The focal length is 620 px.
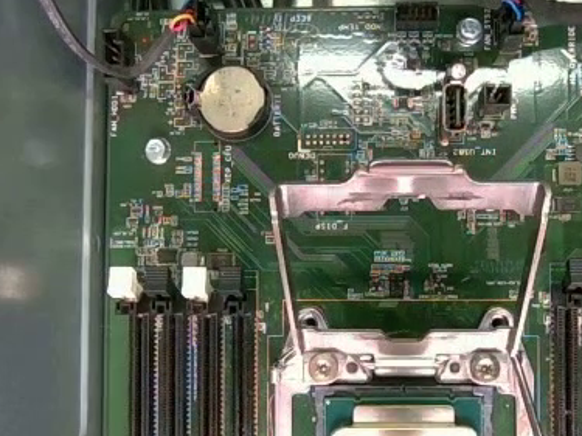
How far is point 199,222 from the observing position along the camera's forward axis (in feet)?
0.626

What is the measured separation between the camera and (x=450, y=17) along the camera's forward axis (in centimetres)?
18.4

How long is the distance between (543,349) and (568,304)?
0.015 m

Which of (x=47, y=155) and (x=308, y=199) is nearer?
(x=308, y=199)

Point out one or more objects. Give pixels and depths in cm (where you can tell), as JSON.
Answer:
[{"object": "cpu cover", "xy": [408, 193]}, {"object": "green motherboard", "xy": [388, 93], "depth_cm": 18.5}]

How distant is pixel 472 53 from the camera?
18.2cm

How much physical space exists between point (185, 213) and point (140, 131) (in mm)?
29

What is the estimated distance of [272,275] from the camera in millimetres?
185

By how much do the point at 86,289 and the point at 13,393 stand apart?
41 millimetres

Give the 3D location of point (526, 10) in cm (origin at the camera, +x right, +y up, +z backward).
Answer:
(6.5, 5.7, -16.5)

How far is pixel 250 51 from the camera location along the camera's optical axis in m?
0.193

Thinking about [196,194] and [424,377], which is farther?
[196,194]

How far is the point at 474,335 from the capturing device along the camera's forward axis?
0.555 feet

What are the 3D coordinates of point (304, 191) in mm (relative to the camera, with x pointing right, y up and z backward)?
(3, 5, -133)

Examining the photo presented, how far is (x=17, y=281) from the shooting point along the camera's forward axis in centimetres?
15.7

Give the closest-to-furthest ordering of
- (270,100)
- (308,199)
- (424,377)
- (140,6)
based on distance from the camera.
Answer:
(308,199) → (424,377) → (270,100) → (140,6)

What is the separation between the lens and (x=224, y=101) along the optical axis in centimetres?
18.7
